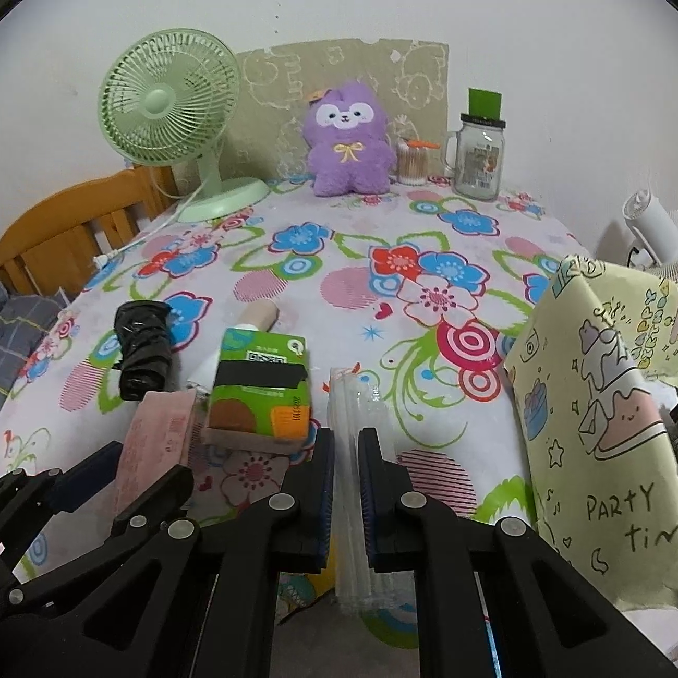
Horizontal move in the image needed to bring the yellow cartoon-print fabric box at [608, 328] to the green pack at [261, 410]: left.
the yellow cartoon-print fabric box at [608, 328] is the destination; in depth from the camera, the green pack at [261, 410] goes closer
